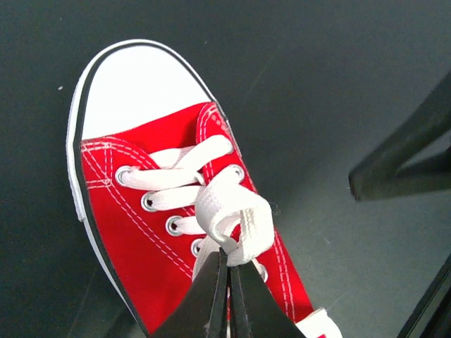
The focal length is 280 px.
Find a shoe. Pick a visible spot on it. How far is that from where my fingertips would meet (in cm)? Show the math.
Where the fingertips would meet: at (227, 266), depth ≈ 9.6 cm
Shoe: at (149, 127), depth ≈ 13.0 cm
Ahead = object depth - fingertip depth = 13.0 - 9.6 = 3.4 cm
Right of the fingertips ≈ -3.7 cm
Down from the fingertips ≈ -5.4 cm
Straight-line distance = sqrt(ahead^2 + right^2 + down^2) = sqrt(3.4^2 + (-3.7)^2 + (-5.4)^2) = 7.4 cm
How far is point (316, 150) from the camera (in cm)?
21.2
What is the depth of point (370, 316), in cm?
19.3
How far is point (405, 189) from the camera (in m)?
0.120
